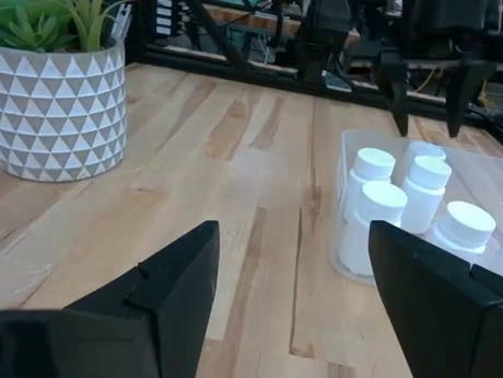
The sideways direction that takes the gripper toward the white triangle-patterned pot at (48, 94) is left.
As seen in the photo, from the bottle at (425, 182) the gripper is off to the left.
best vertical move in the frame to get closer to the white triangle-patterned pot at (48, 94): up
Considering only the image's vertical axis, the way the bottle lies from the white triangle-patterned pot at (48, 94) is down.
